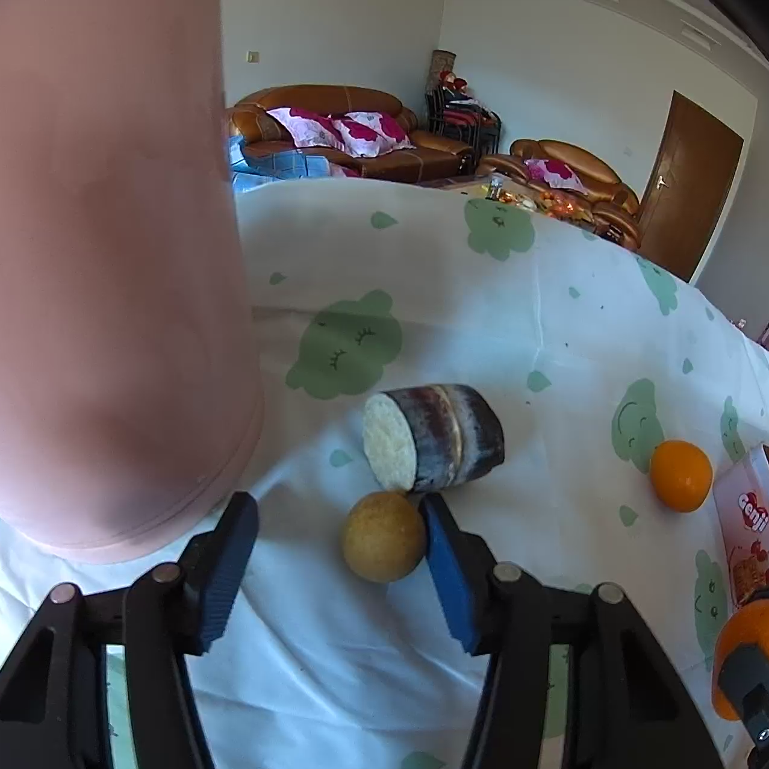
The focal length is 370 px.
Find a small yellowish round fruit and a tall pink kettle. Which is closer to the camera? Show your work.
Small yellowish round fruit: at (382, 538), depth ≈ 9.9 cm
Tall pink kettle: at (61, 334), depth ≈ 5.8 cm
Compare the depths: 5.8 < 9.9
Answer: tall pink kettle
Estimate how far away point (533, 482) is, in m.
0.14
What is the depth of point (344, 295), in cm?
17.5
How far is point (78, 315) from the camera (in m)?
0.06
